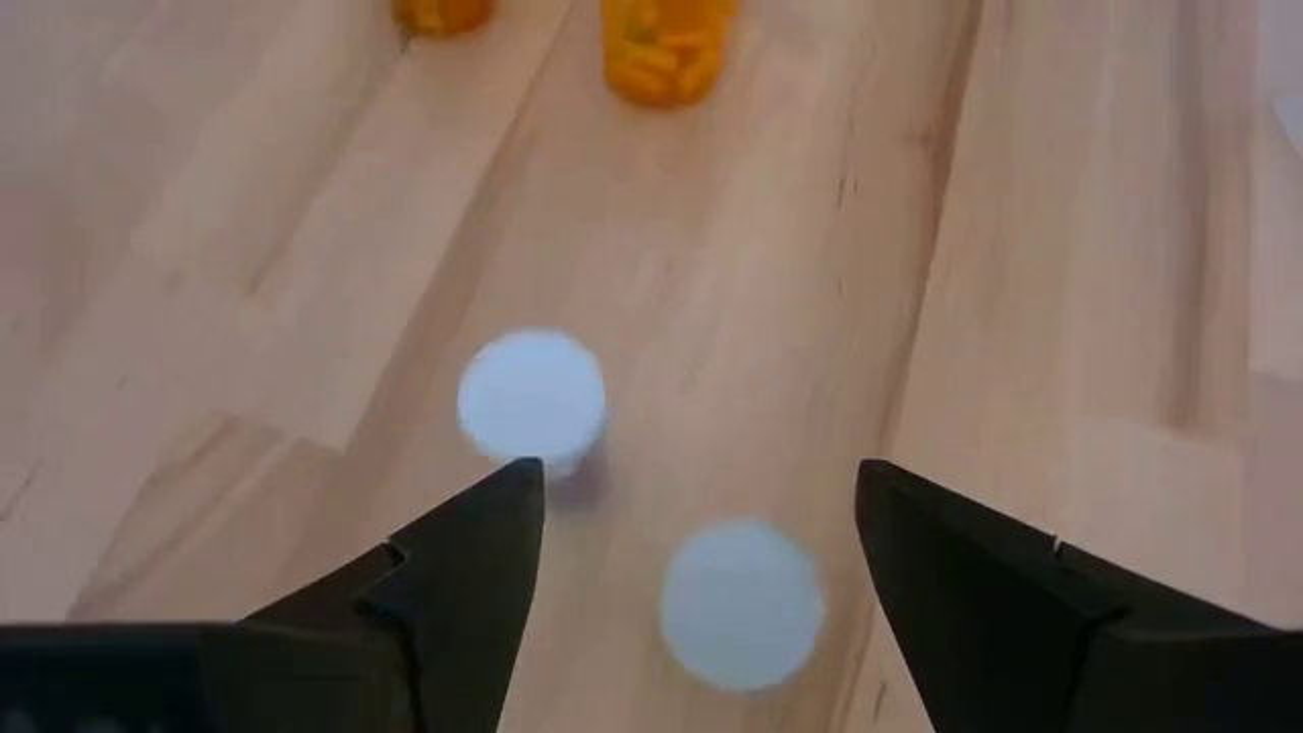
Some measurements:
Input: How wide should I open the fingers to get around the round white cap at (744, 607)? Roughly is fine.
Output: About 0.03 m.
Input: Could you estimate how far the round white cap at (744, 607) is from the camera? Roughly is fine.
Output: About 0.11 m.
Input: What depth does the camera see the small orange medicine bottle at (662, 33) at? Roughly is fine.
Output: About 0.20 m.
